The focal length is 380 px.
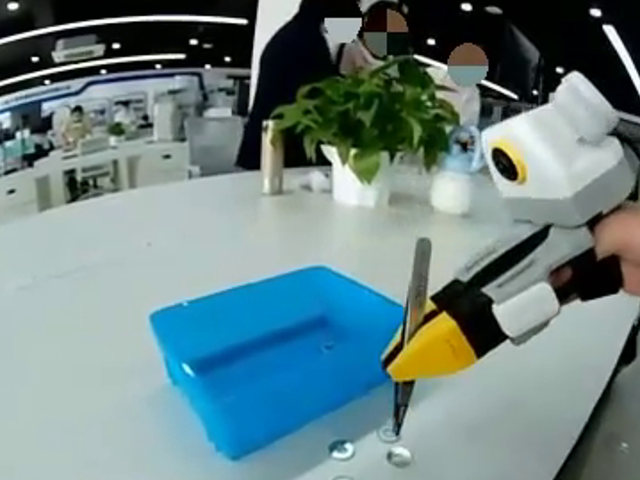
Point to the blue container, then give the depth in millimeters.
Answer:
[278, 352], 306 millimeters

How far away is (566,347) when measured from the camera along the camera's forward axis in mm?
325

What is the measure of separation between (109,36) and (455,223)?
194.02 inches

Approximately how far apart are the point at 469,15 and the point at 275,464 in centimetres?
450.9

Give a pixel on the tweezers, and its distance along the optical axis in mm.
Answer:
(412, 320), 203 mm

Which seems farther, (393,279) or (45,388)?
(393,279)

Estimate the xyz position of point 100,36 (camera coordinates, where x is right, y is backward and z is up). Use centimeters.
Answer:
(-273.4, -364.3, 268.1)

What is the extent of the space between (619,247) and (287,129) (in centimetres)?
75.6

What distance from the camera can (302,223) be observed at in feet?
2.22

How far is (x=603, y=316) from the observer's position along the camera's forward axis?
1.283ft

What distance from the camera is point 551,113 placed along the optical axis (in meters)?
0.16

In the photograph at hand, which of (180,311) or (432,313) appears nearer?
(432,313)

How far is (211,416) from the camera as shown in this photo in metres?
0.19

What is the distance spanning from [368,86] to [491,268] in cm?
58.2

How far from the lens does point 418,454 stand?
20.6cm

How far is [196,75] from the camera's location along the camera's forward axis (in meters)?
4.50

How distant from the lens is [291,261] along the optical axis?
0.51m

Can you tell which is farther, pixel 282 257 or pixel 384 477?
pixel 282 257

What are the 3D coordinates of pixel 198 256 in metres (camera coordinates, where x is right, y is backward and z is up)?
(-0.174, -0.522, -0.019)
